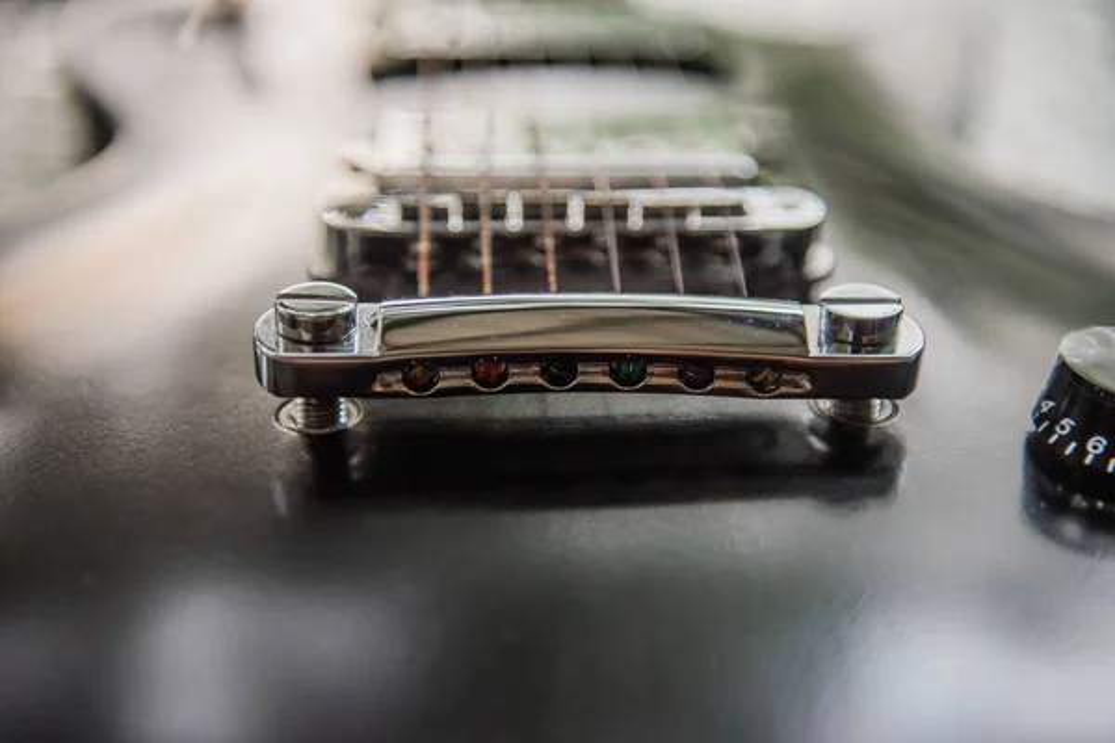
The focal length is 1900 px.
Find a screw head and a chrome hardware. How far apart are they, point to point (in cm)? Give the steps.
Screw head: at (861, 314), depth ~ 29.3 cm
Chrome hardware: at (590, 351), depth ~ 28.7 cm
Gap across the image ~ 4.2 cm
Depth gap = 29.3 - 28.7 = 0.6 cm
Straight-line distance = sqrt(gap across the image**2 + depth gap**2) = sqrt(4.2**2 + 0.6**2) = 4.2 cm
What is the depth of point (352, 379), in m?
0.287
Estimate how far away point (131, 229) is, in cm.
35.5
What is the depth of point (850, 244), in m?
0.356
